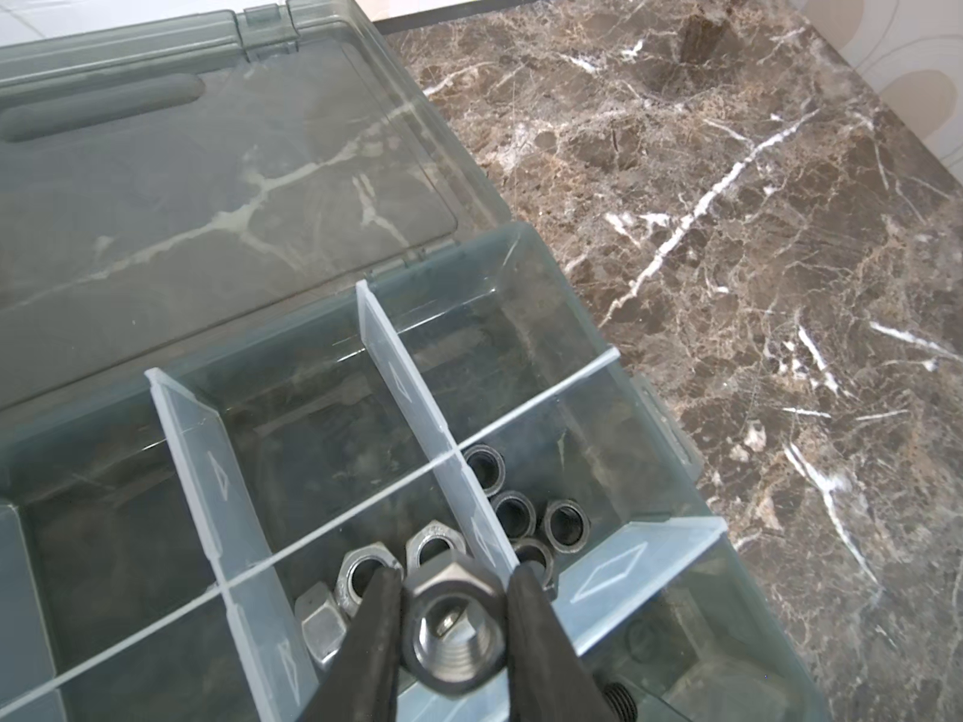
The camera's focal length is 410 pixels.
Centering the claw on the box lid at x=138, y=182 means moving it 158 millimeters left and 70 millimeters up.
The fingertips will meet the silver nut at x=322, y=623 after a gripper-frame move of 43 millimeters left, 47 millimeters down and 21 millimeters forward.
The distance from the fingertips to the pale divider at x=644, y=555 is 87 millimeters.
